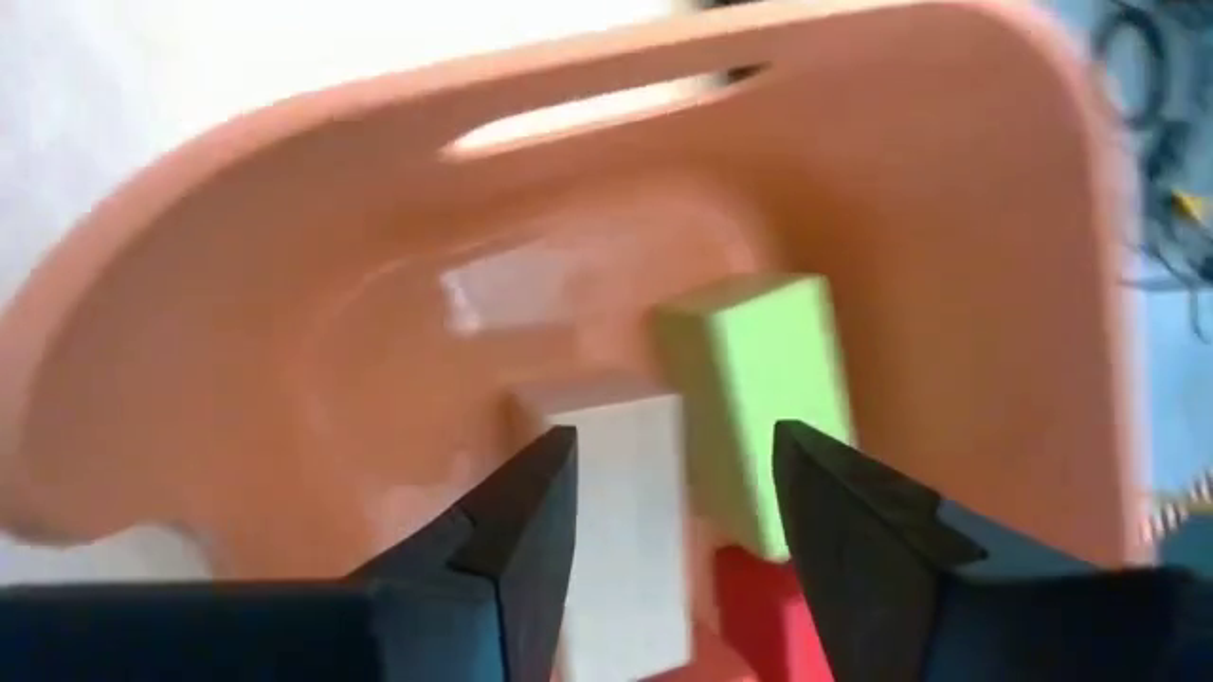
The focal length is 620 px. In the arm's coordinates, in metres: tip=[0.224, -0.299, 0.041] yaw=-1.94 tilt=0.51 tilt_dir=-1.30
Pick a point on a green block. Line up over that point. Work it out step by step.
Green block: at (759, 410)
Spot straight below the gripper: (628, 431)
Offset right in the picture ~ 0.029 m
Offset up in the picture ~ 0.003 m
Picture right, in the arm's axes = (cos(yaw), sin(yaw)) = (cos(-1.94), sin(-1.94)) = (-0.361, -0.933)
Picture up, in the arm's axes = (-sin(yaw), cos(yaw)) = (0.933, -0.361)
Move = offset right * picture right + offset up * picture up = 0.029 * (-0.361, -0.933) + 0.003 * (0.933, -0.361) = (-0.008, -0.028) m
New position = tip + move = (0.224, -0.299) + (-0.008, -0.028) = (0.216, -0.327) m
Distance to move = sqrt((-0.008)**2 + (-0.028)**2) = 0.029 m
Already lined up (within 0.02 m)? 0.029 >= 0.02, so no
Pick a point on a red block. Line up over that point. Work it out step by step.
Red block: at (768, 626)
Spot straight below the gripper: (628, 431)
Offset right in the picture ~ 0.040 m
Offset up in the picture ~ -0.051 m
Picture right, in the arm's axes = (cos(yaw), sin(yaw)) = (cos(-1.94), sin(-1.94)) = (-0.361, -0.933)
Picture up, in the arm's axes = (-sin(yaw), cos(yaw)) = (0.933, -0.361)
Move = offset right * picture right + offset up * picture up = 0.040 * (-0.361, -0.933) + (-0.051) * (0.933, -0.361) = (-0.062, -0.019) m
New position = tip + move = (0.224, -0.299) + (-0.062, -0.019) = (0.162, -0.318) m
Distance to move = sqrt((-0.062)**2 + (-0.019)**2) = 0.065 m
Already lined up (within 0.02 m)? 0.065 >= 0.02, so no
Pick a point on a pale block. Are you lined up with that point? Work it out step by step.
Pale block: at (616, 512)
Spot straight below the gripper: (628, 431)
Offset right in the picture ~ -0.002 m
Offset up in the picture ~ -0.017 m
Picture right, in the arm's axes = (cos(yaw), sin(yaw)) = (cos(-1.94), sin(-1.94)) = (-0.361, -0.933)
Picture up, in the arm's axes = (-sin(yaw), cos(yaw)) = (0.933, -0.361)
Move = offset right * picture right + offset up * picture up = -0.002 * (-0.361, -0.933) + (-0.017) * (0.933, -0.361) = (-0.015, 0.008) m
New position = tip + move = (0.224, -0.299) + (-0.015, 0.008) = (0.209, -0.291) m
Distance to move = sqrt((-0.015)**2 + 0.008**2) = 0.017 m
Lined up (within 0.02 m)? 0.017 < 0.02, so yes
